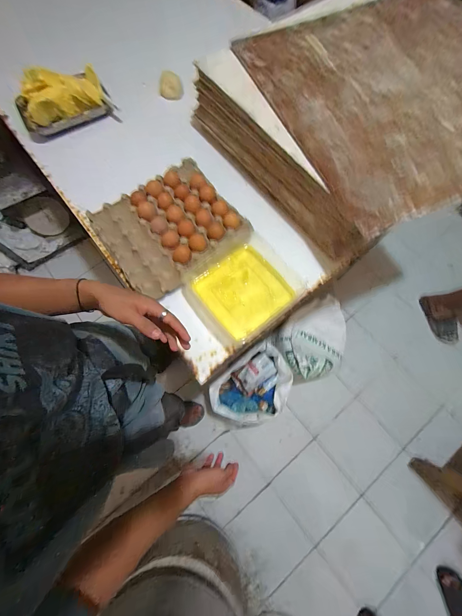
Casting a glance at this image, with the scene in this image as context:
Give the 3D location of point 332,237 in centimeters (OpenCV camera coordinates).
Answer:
(23.9, -16.9, 58.7)

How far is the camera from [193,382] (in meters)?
1.262

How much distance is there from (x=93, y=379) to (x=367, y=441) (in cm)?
132.2

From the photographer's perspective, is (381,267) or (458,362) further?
(458,362)

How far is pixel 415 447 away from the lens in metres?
1.257

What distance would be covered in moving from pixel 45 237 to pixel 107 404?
65.03 inches

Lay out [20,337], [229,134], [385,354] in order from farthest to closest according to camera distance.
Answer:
[385,354] → [229,134] → [20,337]

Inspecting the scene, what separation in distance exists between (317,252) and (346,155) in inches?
8.23

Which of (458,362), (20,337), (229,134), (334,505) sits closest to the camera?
(20,337)

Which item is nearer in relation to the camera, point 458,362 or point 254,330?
point 254,330

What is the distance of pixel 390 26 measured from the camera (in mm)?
624

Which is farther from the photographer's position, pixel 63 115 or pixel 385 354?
pixel 385 354

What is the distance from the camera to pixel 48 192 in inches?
51.35

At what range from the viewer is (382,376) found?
4.169 ft

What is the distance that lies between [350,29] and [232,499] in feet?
5.485

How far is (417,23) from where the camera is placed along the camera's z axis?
626 millimetres

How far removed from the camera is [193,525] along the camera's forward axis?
1.039m

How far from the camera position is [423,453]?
48.16 inches

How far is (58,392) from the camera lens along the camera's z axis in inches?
11.06

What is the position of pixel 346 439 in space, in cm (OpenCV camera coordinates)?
(57.4, 65.7, 125.8)

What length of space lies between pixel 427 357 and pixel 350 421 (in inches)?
27.51

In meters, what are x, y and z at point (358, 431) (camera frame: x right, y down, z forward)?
(0.627, 0.612, 1.244)

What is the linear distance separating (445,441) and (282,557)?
36.31 inches
